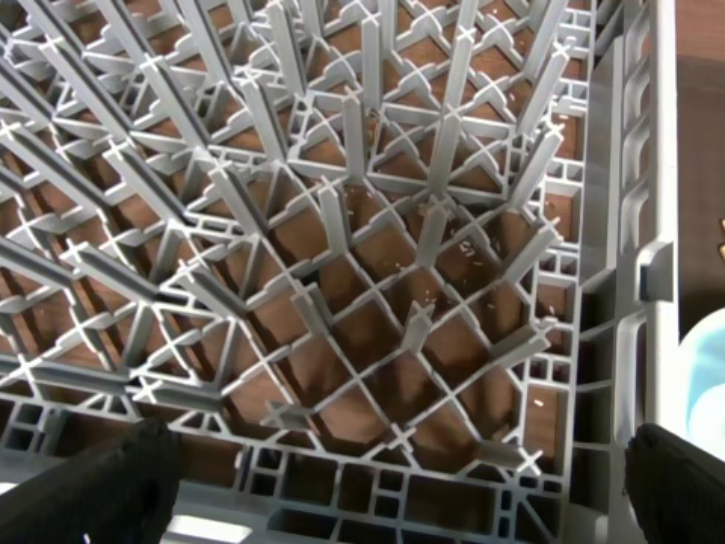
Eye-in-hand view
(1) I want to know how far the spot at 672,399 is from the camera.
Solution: 19.3 cm
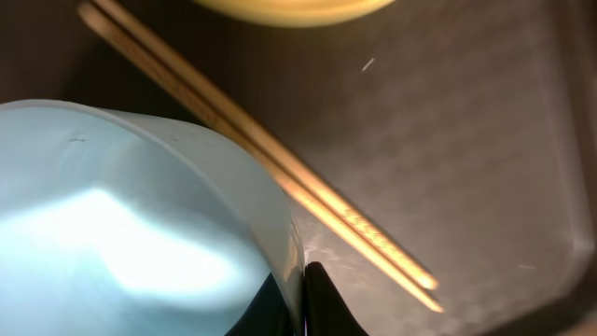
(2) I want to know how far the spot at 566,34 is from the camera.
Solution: 16.0 cm
